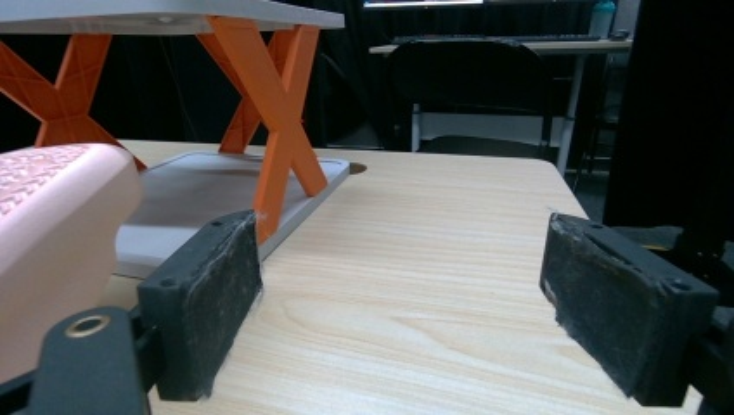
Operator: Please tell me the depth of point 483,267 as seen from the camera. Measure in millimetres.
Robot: 264 millimetres
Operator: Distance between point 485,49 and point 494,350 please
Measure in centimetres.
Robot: 86.7 centimetres
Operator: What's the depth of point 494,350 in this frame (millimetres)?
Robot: 193 millimetres
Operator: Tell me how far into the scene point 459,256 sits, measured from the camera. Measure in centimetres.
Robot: 27.7 centimetres
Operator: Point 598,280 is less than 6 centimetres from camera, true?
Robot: No
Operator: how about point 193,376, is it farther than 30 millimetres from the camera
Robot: Yes
